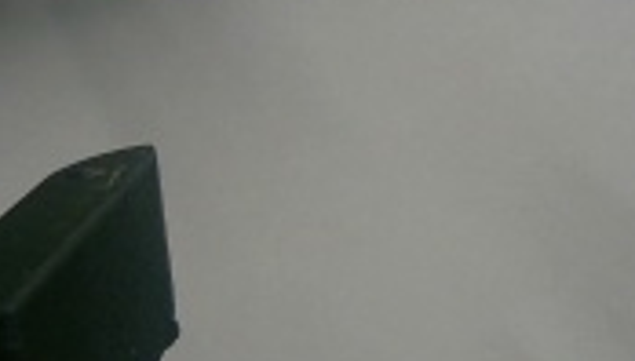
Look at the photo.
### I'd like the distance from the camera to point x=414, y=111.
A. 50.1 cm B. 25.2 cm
B

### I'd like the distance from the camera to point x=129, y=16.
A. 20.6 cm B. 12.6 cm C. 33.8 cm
C

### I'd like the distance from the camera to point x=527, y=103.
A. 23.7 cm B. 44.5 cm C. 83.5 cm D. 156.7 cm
A

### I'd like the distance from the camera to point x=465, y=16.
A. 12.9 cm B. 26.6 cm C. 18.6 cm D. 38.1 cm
B

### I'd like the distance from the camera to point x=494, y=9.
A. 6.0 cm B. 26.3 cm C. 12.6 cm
B

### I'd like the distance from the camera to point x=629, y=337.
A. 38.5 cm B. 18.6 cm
B

